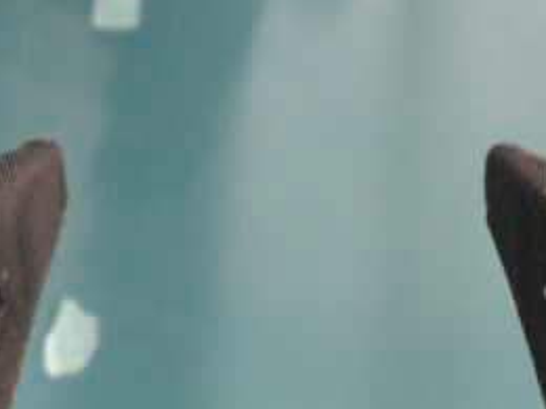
Give me the depth of point column 59, row 340. I need it in millimeters. Leave out the unit. 315
What distance is point column 240, row 386 from the camera at in millimeters? Leave out the unit. 319
Point column 496, row 332 to point column 435, row 30, how far in millimeters? Leave out the unit. 88
i need the depth for point column 496, row 332
I need it in millimeters. Leave out the unit. 338
Guess how far point column 148, row 97 is from the lens. I need it in millimeters. Leave out the unit. 343
Any idea how far point column 521, row 19 is from point column 59, row 340 in millimeters? Leave out the unit. 160
